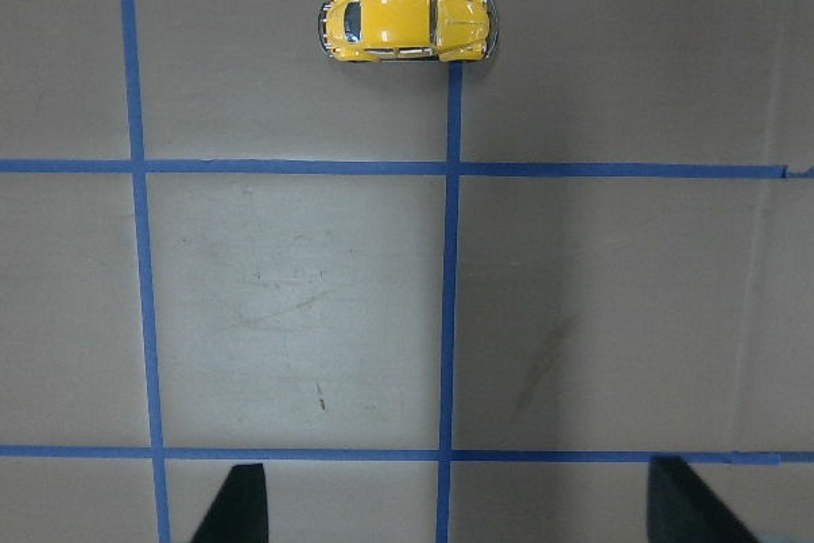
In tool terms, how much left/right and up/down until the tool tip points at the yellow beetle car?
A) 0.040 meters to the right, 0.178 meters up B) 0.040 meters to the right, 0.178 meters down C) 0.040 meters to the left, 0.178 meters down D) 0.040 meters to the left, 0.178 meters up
D
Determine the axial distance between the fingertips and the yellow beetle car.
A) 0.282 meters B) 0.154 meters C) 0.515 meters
A
